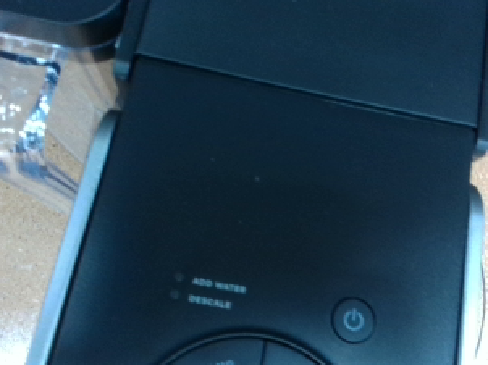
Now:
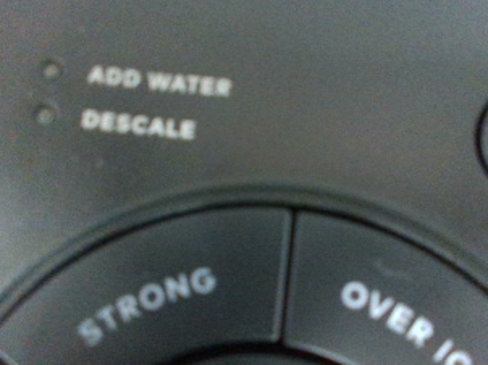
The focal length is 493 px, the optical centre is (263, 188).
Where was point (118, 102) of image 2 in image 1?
[203, 292]
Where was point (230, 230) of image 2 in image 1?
[241, 346]
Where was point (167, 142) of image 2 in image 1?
[220, 310]
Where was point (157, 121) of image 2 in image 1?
[216, 301]
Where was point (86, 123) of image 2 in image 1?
[190, 300]
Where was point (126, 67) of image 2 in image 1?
[207, 278]
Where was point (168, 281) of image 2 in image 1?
[217, 364]
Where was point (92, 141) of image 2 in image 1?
[192, 307]
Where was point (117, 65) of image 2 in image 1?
[203, 277]
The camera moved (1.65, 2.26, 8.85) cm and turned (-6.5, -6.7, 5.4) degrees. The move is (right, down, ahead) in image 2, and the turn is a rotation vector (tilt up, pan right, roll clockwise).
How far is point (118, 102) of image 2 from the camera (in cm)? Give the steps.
Match in image 1: (203, 292)
Lens distortion: small
Without the rotation = (203, 292) rotated by (6.5, 6.7, -5.4) degrees = (269, 237)
Parallax in x = 269 − 118 = 151 px
Pixels from centre = 269 − 263 = 6 px
Depth = (focal length × move right − pixels from centre × move ahead) ÷ parallax = (493 × 1.65 − 6 × 8.85) ÷ 151 = (813.45 − 53.1) ÷ 151 = 760.35 ÷ 151 = 5.0 cm
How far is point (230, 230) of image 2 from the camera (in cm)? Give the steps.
Match in image 1: (241, 346)
Lens distortion: small
Without the rotation = (241, 346) rotated by (6.5, 6.7, -5.4) degrees = (311, 285)
Parallax in x = 311 − 230 = 81 px
Pixels from centre = 311 − 263 = 48 px
Depth = (focal length × move right − pixels from centre × move ahead) ÷ parallax = (493 × 1.65 − 48 × 8.85) ÷ 81 = (813.45 − 424.8) ÷ 81 = 388.65 ÷ 81 = 4.8 cm
